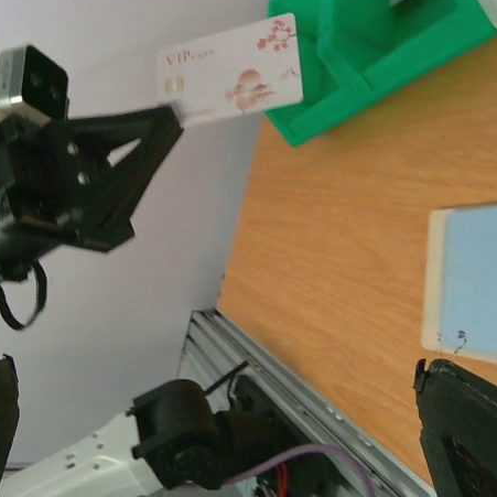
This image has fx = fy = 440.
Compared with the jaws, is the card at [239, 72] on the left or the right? right
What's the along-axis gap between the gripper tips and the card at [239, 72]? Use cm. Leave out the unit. 18.1
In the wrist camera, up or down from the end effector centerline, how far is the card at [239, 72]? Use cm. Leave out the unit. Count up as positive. 4.6
